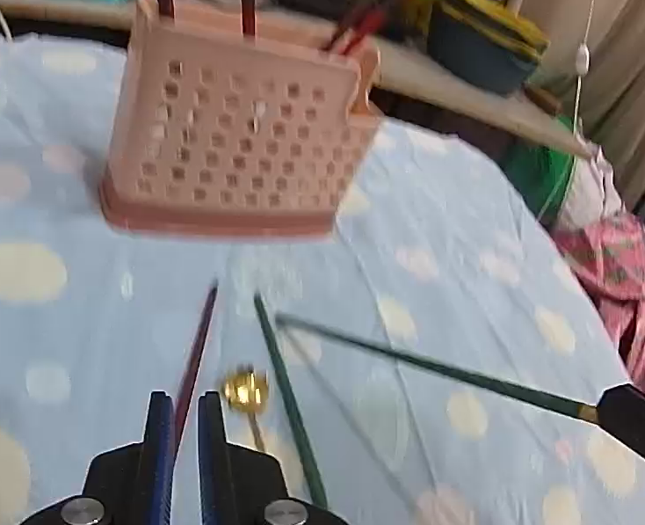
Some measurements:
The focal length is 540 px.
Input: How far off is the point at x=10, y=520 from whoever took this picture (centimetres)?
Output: Somewhere near 18.5 centimetres.
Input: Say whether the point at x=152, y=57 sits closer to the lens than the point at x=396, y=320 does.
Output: Yes
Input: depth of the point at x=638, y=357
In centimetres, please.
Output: Close to 95.0 centimetres.
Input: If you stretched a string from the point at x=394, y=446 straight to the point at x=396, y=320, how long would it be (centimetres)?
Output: That's roughly 10.5 centimetres.
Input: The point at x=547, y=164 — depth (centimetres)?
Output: Its depth is about 106.9 centimetres.
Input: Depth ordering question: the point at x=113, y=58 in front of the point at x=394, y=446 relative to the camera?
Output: No
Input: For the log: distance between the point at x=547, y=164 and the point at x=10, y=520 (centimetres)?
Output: Just about 112.3 centimetres.
